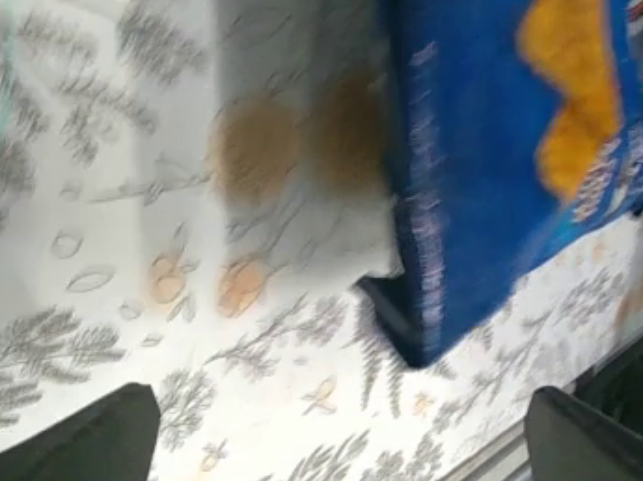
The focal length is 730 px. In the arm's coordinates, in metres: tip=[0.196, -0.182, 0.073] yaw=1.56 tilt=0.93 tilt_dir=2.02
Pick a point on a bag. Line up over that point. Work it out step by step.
Bag: at (528, 142)
Spot straight below the gripper: (153, 301)
Offset right in the image ≈ 0.093 m
Offset up in the image ≈ 0.031 m
Image right, in the arm's axes = (cos(yaw), sin(yaw)) = (cos(1.56), sin(1.56)) = (0.011, 1.000)
Image up, in the arm's axes = (-sin(yaw), cos(yaw)) = (-1.000, 0.011)
Move = offset right × image right + offset up × image up = 0.093 × (0.011, 1.000) + 0.031 × (-1.000, 0.011) = (-0.030, 0.093) m
New position = tip + move = (0.196, -0.182) + (-0.030, 0.093) = (0.166, -0.089) m
Length of the move = √((-0.030)² + 0.093²) = 0.098 m
Lined up to begin with (within 0.02 m)? 0.098 ≥ 0.02, so no
